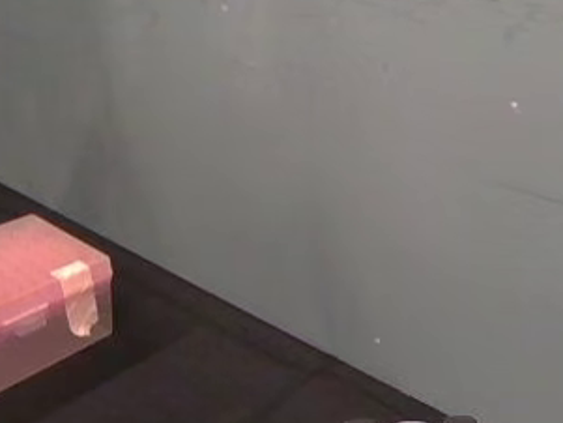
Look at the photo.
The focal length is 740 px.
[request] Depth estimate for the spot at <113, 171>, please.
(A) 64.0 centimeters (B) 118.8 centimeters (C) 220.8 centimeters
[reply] (B)
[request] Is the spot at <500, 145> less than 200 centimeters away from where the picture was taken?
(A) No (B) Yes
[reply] (B)
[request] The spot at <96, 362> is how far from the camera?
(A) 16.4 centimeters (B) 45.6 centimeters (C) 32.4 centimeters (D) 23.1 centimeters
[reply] (B)
